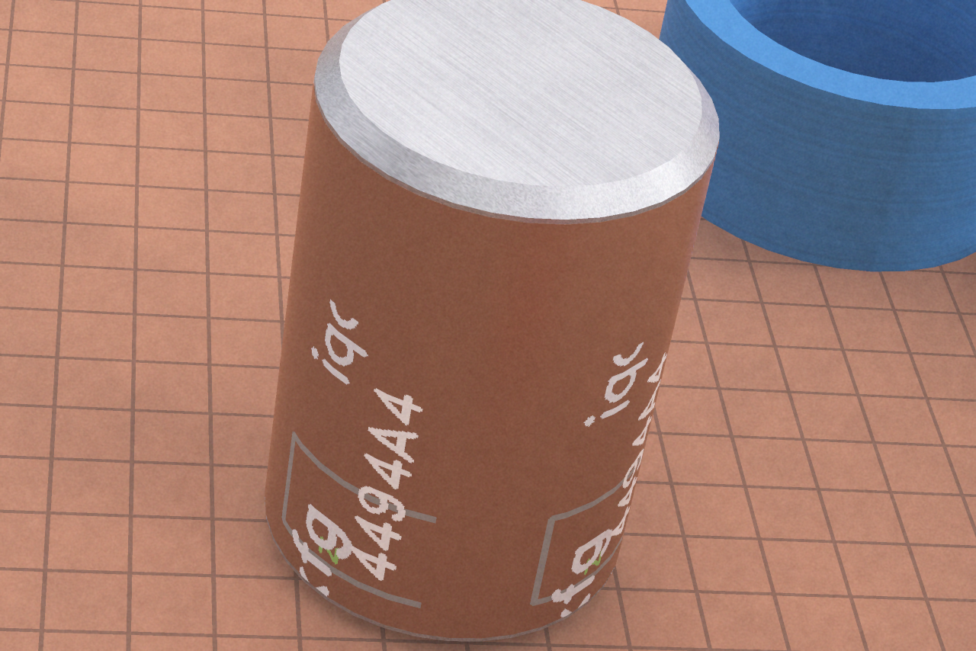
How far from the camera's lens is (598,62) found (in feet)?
1.478

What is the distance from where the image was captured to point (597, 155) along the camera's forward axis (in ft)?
1.399

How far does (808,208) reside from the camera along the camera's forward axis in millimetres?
594

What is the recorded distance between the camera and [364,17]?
45.1 centimetres

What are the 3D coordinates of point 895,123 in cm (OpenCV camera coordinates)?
(9.6, -4.7, 57.7)

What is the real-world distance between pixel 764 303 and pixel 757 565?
0.303ft

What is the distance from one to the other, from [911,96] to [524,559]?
6.87 inches

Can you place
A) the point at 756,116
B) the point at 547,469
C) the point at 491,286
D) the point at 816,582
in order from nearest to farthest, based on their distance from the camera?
the point at 491,286 < the point at 547,469 < the point at 816,582 < the point at 756,116

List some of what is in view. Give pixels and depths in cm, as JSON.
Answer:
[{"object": "can", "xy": [480, 308], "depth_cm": 42.8}]

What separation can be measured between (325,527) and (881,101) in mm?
184

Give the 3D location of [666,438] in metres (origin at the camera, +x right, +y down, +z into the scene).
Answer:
(0.039, 0.025, 0.542)

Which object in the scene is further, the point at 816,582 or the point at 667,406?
the point at 667,406

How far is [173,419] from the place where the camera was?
523 mm

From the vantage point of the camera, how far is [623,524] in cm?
49.0

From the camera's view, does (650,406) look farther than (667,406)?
No

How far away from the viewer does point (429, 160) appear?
0.418 m

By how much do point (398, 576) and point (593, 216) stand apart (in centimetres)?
9.1

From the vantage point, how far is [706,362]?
565 millimetres
